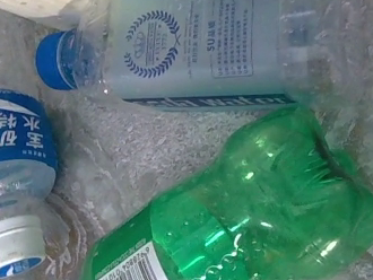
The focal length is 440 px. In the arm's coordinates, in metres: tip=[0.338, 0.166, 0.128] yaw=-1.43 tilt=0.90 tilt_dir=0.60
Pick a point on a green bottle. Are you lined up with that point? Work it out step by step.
Green bottle: at (228, 245)
Spot straight below the gripper: (299, 237)
Offset right in the image ≈ -0.023 m
Offset up in the image ≈ -0.002 m
Image right, in the arm's axes = (cos(yaw), sin(yaw)) = (cos(-1.43), sin(-1.43)) = (0.140, -0.990)
Image up, in the arm's axes = (-sin(yaw), cos(yaw)) = (0.990, 0.140)
Move = offset right * image right + offset up * image up = -0.023 * (0.140, -0.990) + (-0.002) * (0.990, 0.140) = (-0.005, 0.022) m
Target = tip + move = (0.338, 0.166) + (-0.005, 0.022) = (0.333, 0.188) m
Distance to move = sqrt((-0.005)^2 + 0.022^2) = 0.023 m
Lined up (within 0.02 m)? 0.023 >= 0.02, so no
